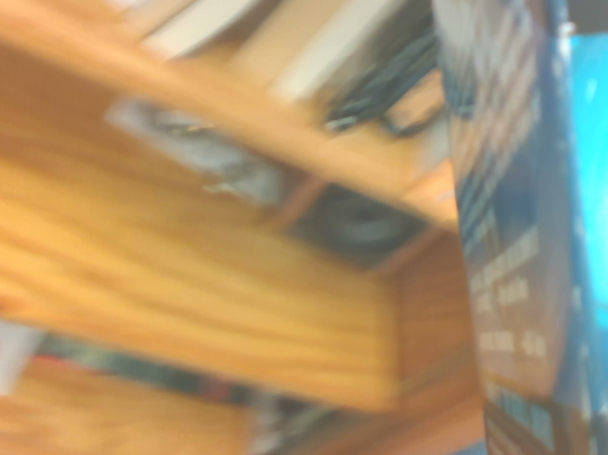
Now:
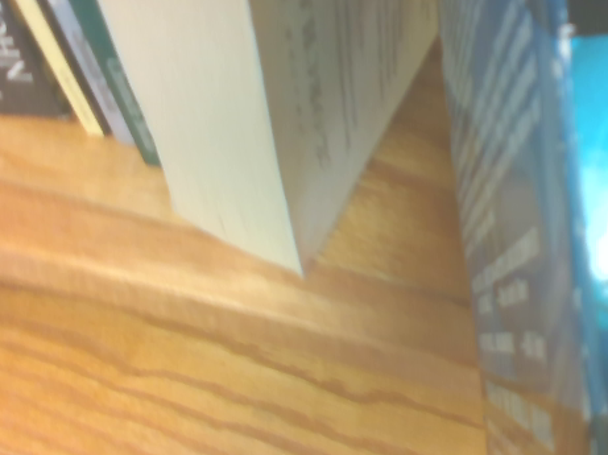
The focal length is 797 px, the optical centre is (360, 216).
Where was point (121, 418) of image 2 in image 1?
out of view
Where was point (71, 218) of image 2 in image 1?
out of view
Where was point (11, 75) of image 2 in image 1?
out of view
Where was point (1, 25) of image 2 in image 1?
out of view
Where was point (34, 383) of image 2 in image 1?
out of view
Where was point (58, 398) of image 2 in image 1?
out of view
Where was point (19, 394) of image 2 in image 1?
out of view
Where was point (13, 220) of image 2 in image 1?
out of view
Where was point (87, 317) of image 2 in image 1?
out of view
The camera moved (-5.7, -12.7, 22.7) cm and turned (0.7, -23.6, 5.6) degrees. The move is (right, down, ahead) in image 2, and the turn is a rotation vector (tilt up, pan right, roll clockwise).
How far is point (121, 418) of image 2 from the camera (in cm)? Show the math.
Match in image 1: out of view, so can't triangulate
Estimated depth ≈ 52.8 cm
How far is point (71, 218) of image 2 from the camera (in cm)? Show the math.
Match in image 1: out of view, so can't triangulate
Estimated depth ≈ 21.5 cm
